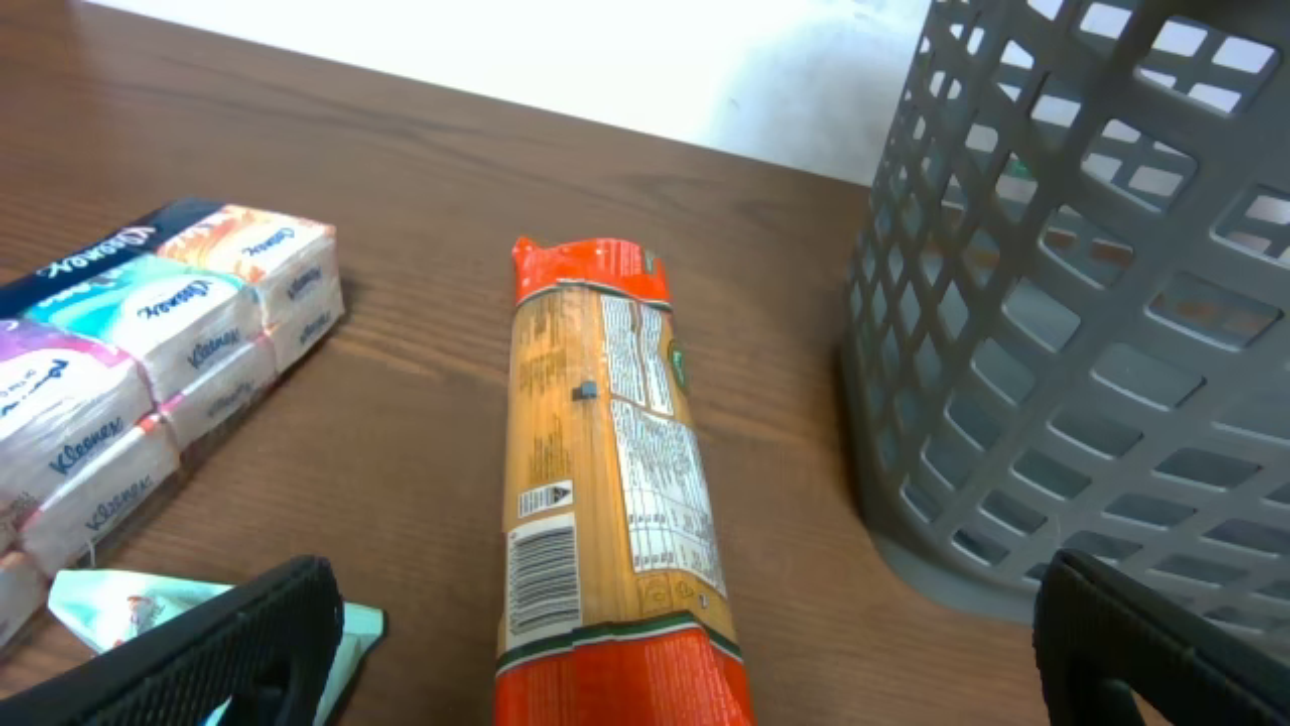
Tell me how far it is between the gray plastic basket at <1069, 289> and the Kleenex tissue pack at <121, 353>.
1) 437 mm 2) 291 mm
2
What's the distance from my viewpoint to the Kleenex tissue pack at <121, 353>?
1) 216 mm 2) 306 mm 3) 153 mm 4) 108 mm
1
